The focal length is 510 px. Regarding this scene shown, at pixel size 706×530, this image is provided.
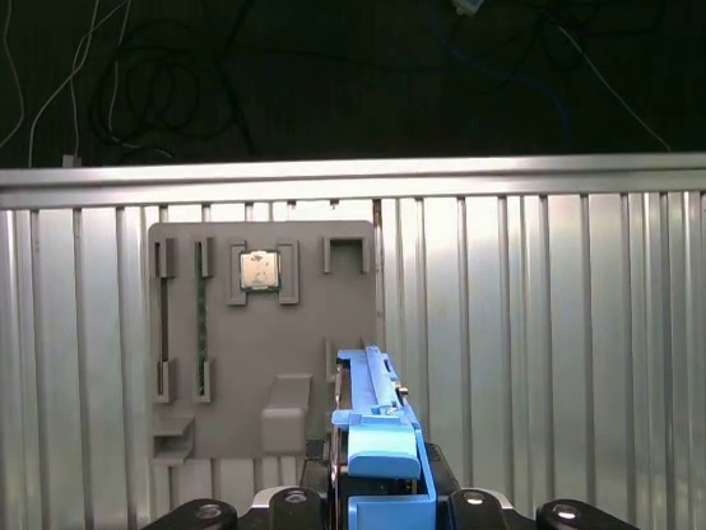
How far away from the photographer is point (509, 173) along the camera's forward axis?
47.7 cm

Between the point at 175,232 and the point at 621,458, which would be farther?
the point at 621,458

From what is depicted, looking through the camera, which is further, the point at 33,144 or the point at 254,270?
the point at 33,144

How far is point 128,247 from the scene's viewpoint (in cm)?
46.4

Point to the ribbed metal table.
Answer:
(576,336)

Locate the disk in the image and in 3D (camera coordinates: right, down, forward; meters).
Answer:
(370, 387), at (0.006, 0.043, 0.177)

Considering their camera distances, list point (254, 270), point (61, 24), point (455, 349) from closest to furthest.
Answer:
point (254, 270)
point (455, 349)
point (61, 24)

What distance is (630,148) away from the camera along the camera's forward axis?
1.324 meters

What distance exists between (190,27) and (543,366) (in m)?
1.206

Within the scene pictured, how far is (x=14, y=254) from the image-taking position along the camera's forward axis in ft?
1.507

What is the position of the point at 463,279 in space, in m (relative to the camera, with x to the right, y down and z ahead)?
(0.104, 0.014, 0.478)

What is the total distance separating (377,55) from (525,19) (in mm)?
396

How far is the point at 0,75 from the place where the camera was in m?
1.254

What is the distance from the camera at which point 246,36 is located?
127.0 cm

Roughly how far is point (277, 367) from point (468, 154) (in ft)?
3.288

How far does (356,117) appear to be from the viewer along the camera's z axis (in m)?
1.288

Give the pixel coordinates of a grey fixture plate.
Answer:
(264,387)

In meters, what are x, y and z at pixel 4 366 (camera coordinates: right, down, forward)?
(-0.324, 0.094, 0.460)

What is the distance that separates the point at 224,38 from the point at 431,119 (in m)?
0.563

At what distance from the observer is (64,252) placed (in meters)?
0.462
